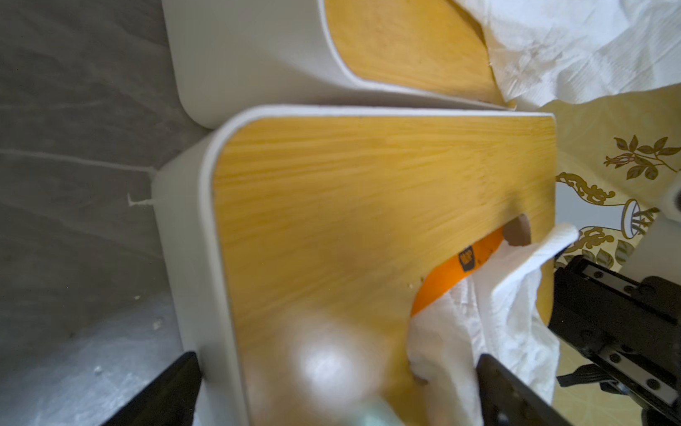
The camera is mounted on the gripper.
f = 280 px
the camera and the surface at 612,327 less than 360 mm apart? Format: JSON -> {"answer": true}
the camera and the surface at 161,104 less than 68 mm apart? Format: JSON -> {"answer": false}
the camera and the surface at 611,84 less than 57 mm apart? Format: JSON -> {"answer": false}
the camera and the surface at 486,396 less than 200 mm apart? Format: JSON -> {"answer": true}
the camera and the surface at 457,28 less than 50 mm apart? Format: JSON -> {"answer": false}
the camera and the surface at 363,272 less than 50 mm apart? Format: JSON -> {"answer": false}
